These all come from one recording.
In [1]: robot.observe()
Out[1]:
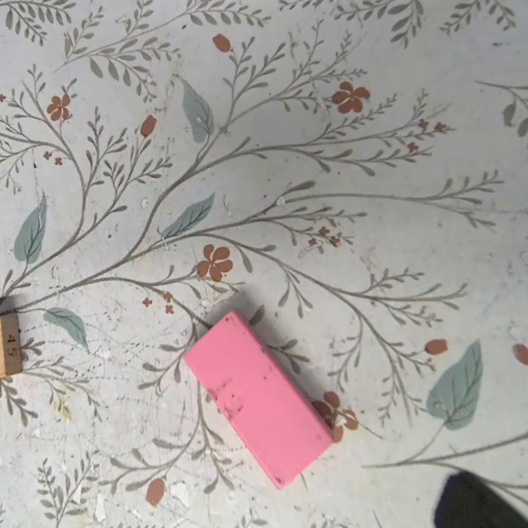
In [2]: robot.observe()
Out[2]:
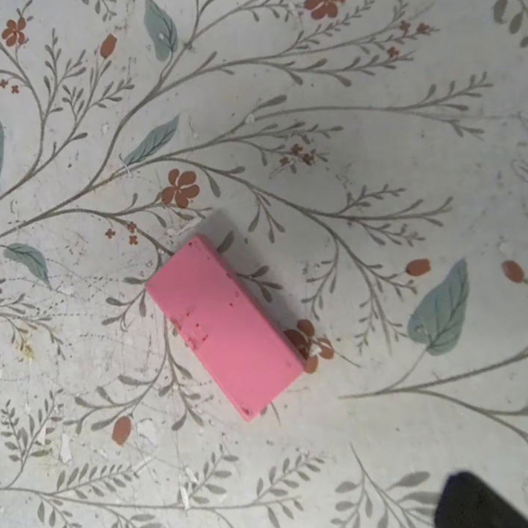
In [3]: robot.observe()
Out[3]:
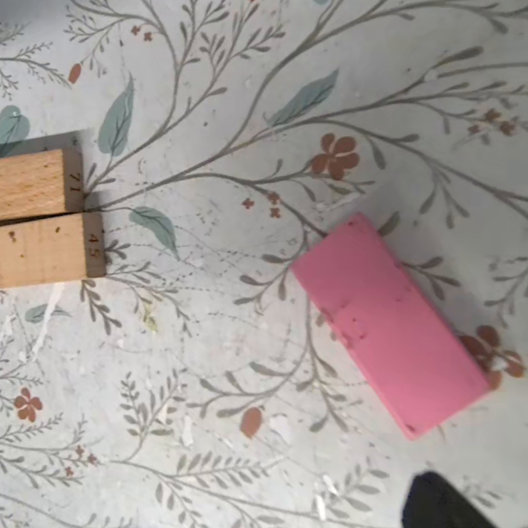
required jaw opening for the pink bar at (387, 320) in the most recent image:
0.03 m.
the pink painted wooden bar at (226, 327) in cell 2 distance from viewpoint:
0.18 m.
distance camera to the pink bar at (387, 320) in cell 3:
0.15 m.
